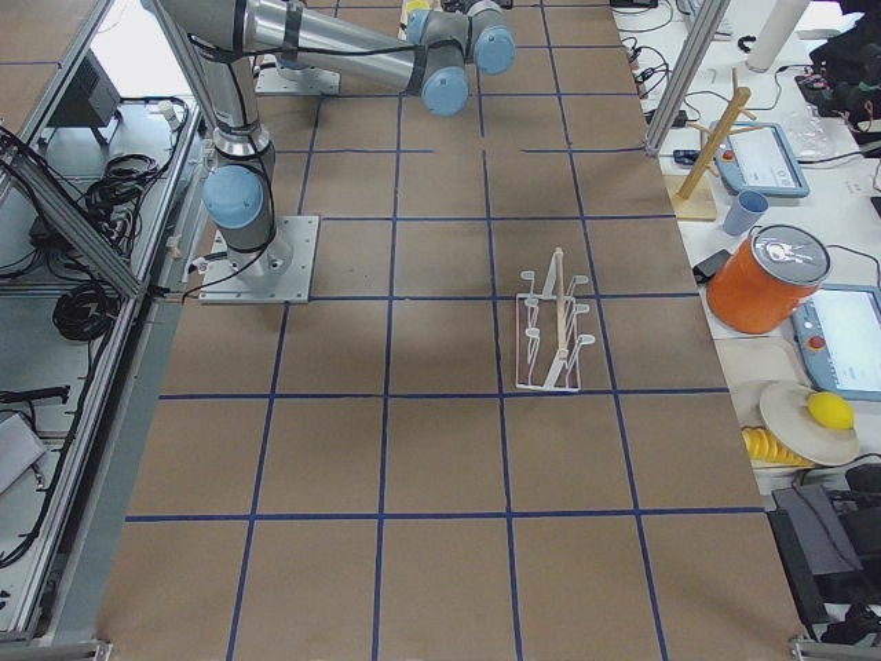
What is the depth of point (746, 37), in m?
1.771
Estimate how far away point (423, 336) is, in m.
1.132
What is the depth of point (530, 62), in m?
1.615
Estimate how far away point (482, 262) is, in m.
1.229
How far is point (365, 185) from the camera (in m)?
1.356
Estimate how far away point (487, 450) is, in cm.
100.4
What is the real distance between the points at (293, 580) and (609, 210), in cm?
109.6
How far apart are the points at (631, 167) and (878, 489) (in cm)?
90.1
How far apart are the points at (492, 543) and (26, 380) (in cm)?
178.3
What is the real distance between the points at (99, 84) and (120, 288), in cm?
99.7
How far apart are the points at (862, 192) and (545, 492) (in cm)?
130.3
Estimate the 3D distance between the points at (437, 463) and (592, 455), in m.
0.306
